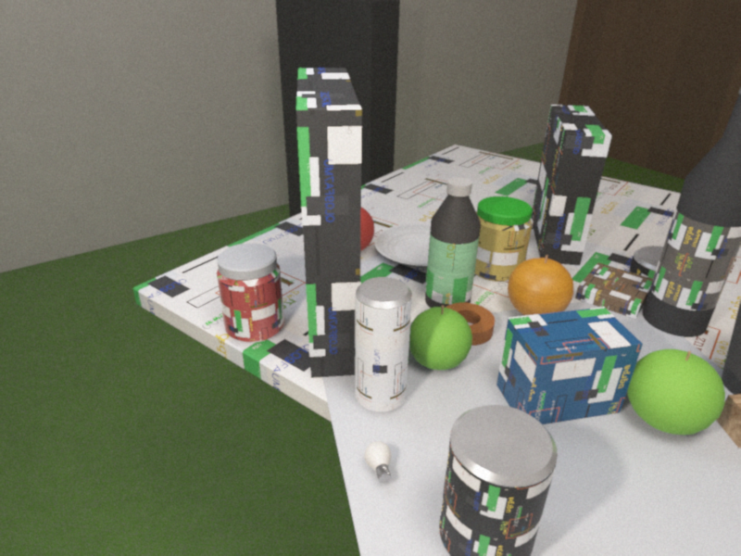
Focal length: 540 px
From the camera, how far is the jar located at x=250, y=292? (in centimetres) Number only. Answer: 60.8
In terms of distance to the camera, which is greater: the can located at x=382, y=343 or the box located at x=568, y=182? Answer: box
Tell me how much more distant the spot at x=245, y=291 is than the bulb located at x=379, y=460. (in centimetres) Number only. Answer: 13.3
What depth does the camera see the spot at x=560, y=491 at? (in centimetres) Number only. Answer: 47.1
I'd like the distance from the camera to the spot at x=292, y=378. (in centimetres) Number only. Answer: 59.5
